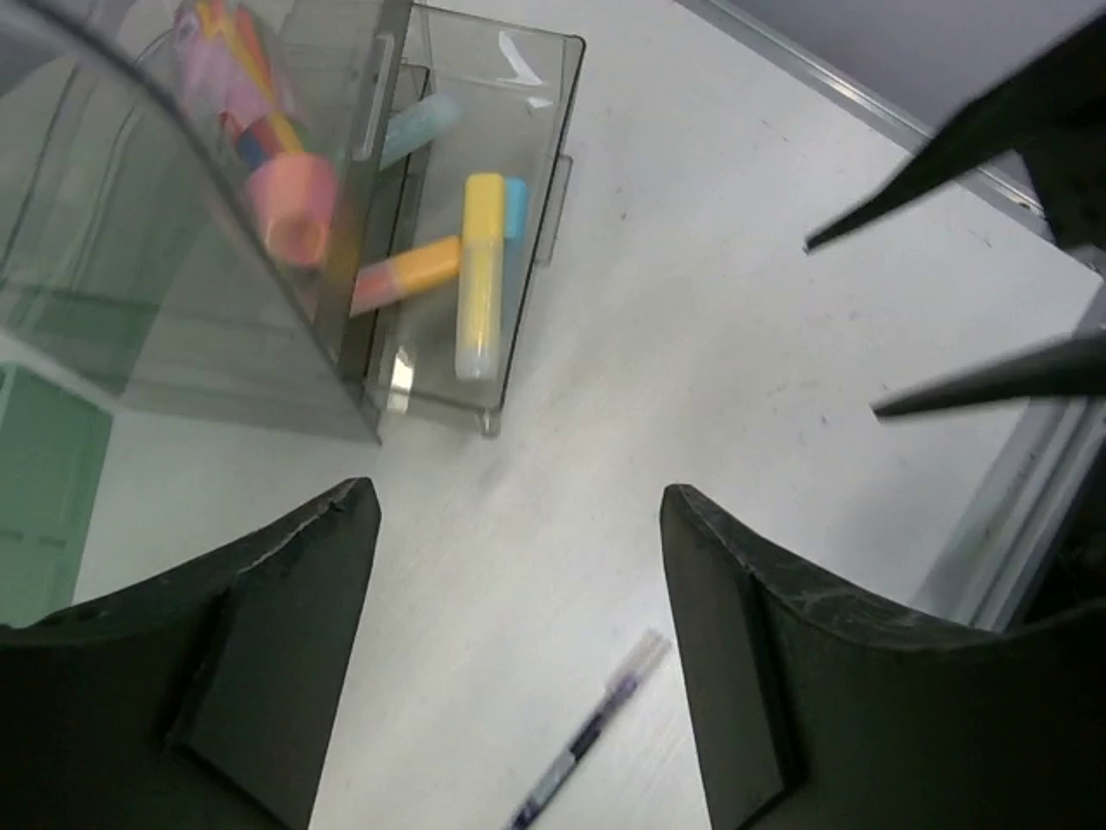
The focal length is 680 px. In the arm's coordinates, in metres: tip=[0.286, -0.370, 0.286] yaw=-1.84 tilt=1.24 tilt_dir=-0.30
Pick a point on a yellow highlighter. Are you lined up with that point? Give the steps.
Yellow highlighter: at (486, 191)
Going straight down, the gripper lands at: (498, 605)
Offset right in the picture: about -0.014 m
Offset up in the picture: about 0.212 m
Picture right, in the arm's axes = (cos(yaw), sin(yaw)) = (cos(-1.84), sin(-1.84)) = (-0.266, -0.964)
Picture up, in the arm's axes = (-sin(yaw), cos(yaw)) = (0.964, -0.266)
Move = offset right * picture right + offset up * picture up = -0.014 * (-0.266, -0.964) + 0.212 * (0.964, -0.266) = (0.208, -0.043) m
Target = tip + move = (0.286, -0.370) + (0.208, -0.043) = (0.494, -0.413) m
Length of the move = sqrt(0.208^2 + (-0.043)^2) = 0.212 m
Lined up (within 0.02 m)? 0.212 >= 0.02, so no
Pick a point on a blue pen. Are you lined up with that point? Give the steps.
Blue pen: at (643, 661)
Going straight down, the gripper lands at: (498, 605)
Offset right in the picture: about 0.085 m
Offset up in the picture: about -0.031 m
Picture right, in the arm's axes = (cos(yaw), sin(yaw)) = (cos(-1.84), sin(-1.84)) = (-0.266, -0.964)
Picture up, in the arm's axes = (-sin(yaw), cos(yaw)) = (0.964, -0.266)
Move = offset right * picture right + offset up * picture up = 0.085 * (-0.266, -0.964) + (-0.031) * (0.964, -0.266) = (-0.052, -0.074) m
Target = tip + move = (0.286, -0.370) + (-0.052, -0.074) = (0.234, -0.444) m
Length of the move = sqrt((-0.052)^2 + (-0.074)^2) = 0.090 m
Lined up (within 0.02 m)? 0.090 >= 0.02, so no
